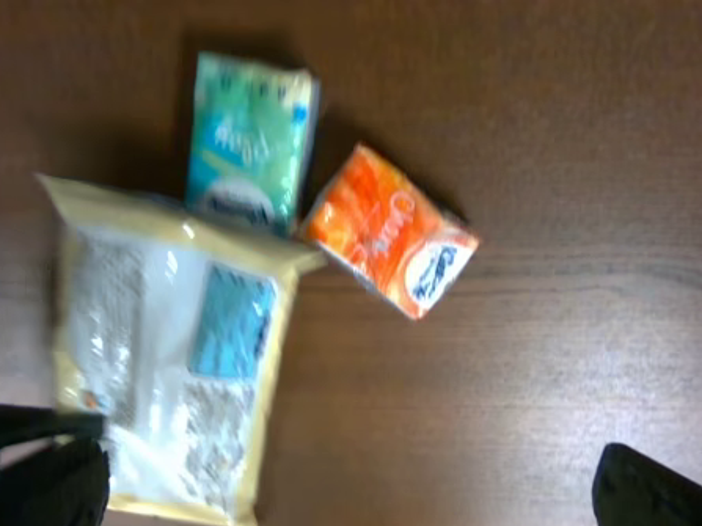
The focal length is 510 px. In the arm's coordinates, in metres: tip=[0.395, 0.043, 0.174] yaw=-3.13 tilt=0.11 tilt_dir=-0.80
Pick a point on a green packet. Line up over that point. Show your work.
Green packet: pixel (253, 99)
Spot straight below the gripper: (374, 242)
Offset right in the picture ≈ -0.055 m
Offset up in the picture ≈ 0.063 m
Picture right, in the arm's axes = (cos(yaw), sin(yaw)) = (cos(-3.13), sin(-3.13)) = (-1.000, -0.012)
Picture up, in the arm's axes = (-sin(yaw), cos(yaw)) = (0.012, -1.000)
Move = offset right · picture right + offset up · picture up = -0.055 · (-1.000, -0.012) + 0.063 · (0.012, -1.000) = (0.056, -0.062) m
New position = tip + move = (0.395, 0.043) + (0.056, -0.062) = (0.451, -0.019) m
Length of the move = √(0.056² + (-0.062)²) = 0.084 m
Already lined up (within 0.02 m)? 0.084 ≥ 0.02, so no
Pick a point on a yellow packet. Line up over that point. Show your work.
Yellow packet: pixel (176, 283)
Spot straight below the gripper: (374, 242)
Offset right in the picture ≈ -0.096 m
Offset up in the picture ≈ -0.022 m
Picture right, in the arm's axes = (cos(yaw), sin(yaw)) = (cos(-3.13), sin(-3.13)) = (-1.000, -0.012)
Picture up, in the arm's axes = (-sin(yaw), cos(yaw)) = (0.012, -1.000)
Move = offset right · picture right + offset up · picture up = -0.096 · (-1.000, -0.012) + (-0.022) · (0.012, -1.000) = (0.096, 0.023) m
New position = tip + move = (0.395, 0.043) + (0.096, 0.023) = (0.491, 0.066) m
Length of the move = √(0.096² + 0.023²) = 0.099 m
Already lined up (within 0.02 m)? 0.099 ≥ 0.02, so no
